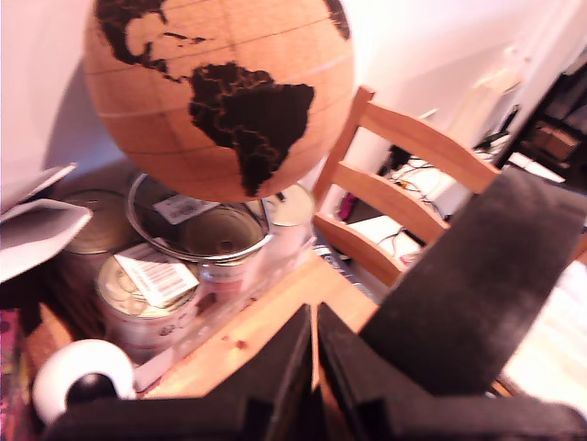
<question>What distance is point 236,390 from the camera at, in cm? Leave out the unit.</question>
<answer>8.2</answer>
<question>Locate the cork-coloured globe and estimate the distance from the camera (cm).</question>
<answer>215,92, 30.5 centimeters</answer>
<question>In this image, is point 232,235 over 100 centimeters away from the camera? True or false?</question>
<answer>false</answer>
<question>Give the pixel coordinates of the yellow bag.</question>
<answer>not in the image</answer>
